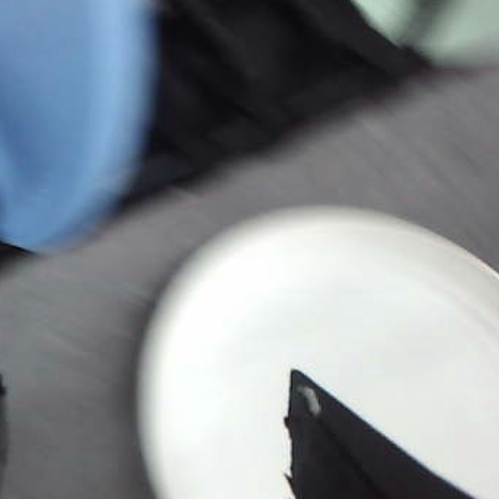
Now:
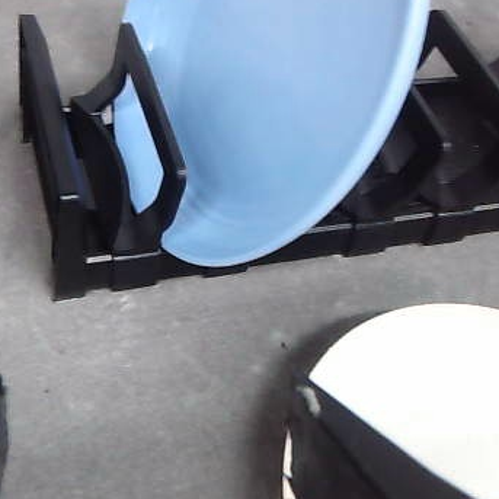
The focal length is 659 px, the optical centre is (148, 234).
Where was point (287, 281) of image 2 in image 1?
[135, 230]
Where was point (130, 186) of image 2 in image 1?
out of view
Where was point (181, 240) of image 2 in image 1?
[10, 224]
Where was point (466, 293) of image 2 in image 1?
[309, 194]
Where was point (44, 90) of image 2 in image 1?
out of view
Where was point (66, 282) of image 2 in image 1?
out of view
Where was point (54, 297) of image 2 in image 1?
out of view
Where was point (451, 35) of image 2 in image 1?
out of view
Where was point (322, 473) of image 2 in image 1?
on the gripper
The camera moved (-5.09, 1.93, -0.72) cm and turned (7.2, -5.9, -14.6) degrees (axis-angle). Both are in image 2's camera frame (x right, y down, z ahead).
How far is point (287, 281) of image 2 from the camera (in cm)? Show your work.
Same point in image 1: (135, 230)
Lens distortion: small
Corrected for the turn = (135, 230) rotated by (-7.2, 5.9, 14.6) degrees = (193, 318)
Parallax in x = 193 - 287 = -94 px
Pixels from centre = 193 - 148 = 45 px
Depth = (focal length * move right - pixels from centre * move ahead) / parallax = (659 * (-5.09) - 45 * (-0.72)) / (-94) = (-3354.31 - (-32.4)) / (-94) = -3321.91 / (-94) = 35.3 cm
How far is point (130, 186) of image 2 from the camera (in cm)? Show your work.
Same point in image 1: out of view, so can't triangulate
Depth ~ 35.2 cm
